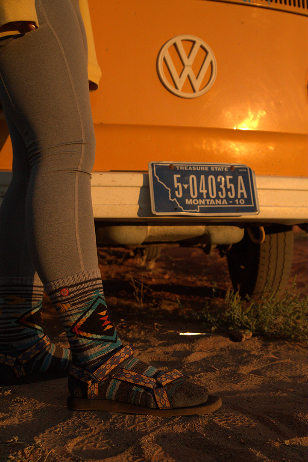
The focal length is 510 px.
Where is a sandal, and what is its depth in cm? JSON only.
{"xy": [135, 385], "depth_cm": 93.6}
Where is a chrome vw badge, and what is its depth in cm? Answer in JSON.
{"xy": [186, 66], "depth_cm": 143.2}
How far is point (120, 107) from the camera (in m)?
1.418
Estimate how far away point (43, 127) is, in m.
0.940
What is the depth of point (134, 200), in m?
1.344
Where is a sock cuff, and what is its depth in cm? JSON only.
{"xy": [75, 281], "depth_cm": 91.6}
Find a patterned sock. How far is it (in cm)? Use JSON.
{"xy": [105, 344], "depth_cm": 93.5}
